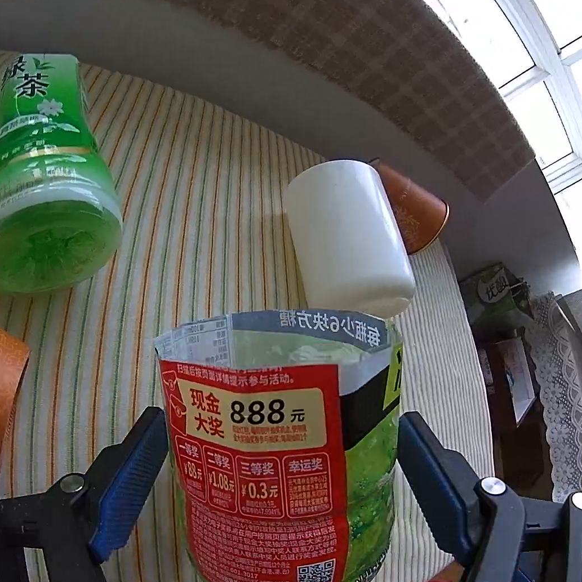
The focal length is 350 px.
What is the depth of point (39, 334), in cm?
12.9
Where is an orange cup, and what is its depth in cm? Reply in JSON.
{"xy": [420, 214], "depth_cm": 29.6}
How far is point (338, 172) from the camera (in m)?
0.20
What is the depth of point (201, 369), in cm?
8.2
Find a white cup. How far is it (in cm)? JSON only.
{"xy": [351, 252], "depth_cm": 19.2}
